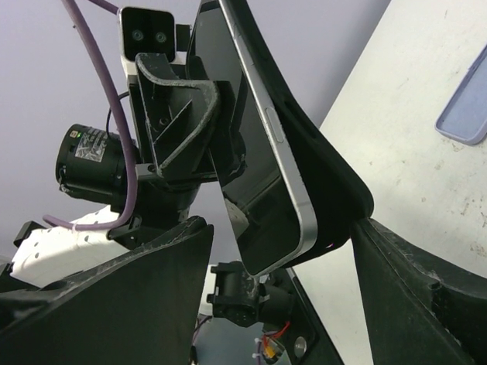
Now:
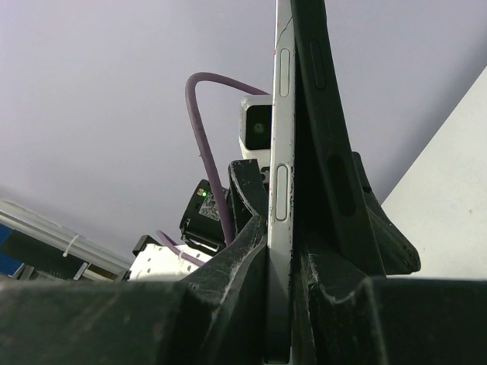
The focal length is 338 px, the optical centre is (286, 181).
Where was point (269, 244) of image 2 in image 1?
moved
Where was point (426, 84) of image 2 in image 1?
[325, 46]
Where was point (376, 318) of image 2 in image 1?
on the gripper
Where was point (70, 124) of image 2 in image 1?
out of view
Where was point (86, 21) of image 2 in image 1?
out of view
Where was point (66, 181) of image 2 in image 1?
out of view
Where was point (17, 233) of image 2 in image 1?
out of view
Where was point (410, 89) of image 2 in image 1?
[311, 52]
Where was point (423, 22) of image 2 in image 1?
out of view
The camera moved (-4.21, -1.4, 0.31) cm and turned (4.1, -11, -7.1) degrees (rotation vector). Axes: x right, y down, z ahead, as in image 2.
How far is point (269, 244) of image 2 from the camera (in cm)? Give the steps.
Same point in image 1: it moved, so can't triangulate
Estimated depth ≈ 10.4 cm
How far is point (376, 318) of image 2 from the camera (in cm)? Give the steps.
Same point in image 1: it moves with the camera, so can't triangulate
Estimated depth ≈ 3.2 cm
